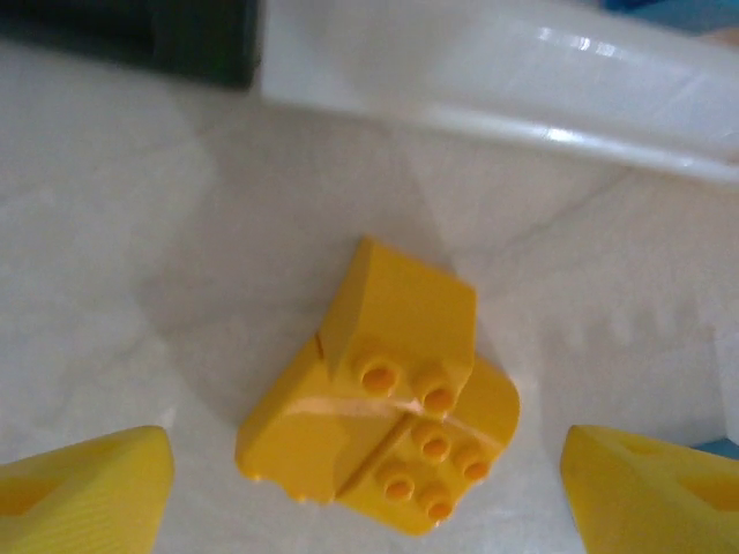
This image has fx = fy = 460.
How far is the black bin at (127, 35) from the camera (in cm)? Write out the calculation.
True size: about 3.6 cm
Edge pixels: (32, 45), (260, 45)
Size in pixels = 260 - 32 = 228 px
Depth = focal length * true size / size in pixels = 460 * 3.6 / 228 = 7.3 cm
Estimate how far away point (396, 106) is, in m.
0.082
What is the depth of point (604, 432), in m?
0.084
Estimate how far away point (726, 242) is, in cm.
14.7
